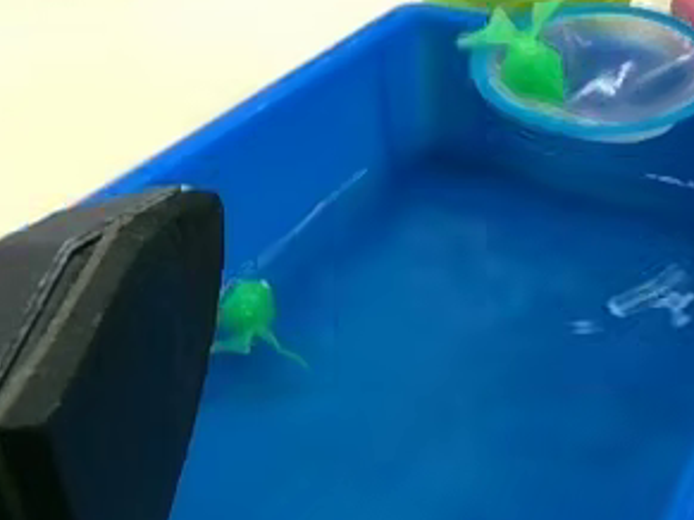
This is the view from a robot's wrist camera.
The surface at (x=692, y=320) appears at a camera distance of 309 millimetres.
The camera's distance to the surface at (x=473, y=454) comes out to 276 millimetres.
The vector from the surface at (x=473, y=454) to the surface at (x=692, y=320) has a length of 94 millimetres.
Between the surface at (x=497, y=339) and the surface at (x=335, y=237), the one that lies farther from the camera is the surface at (x=335, y=237).
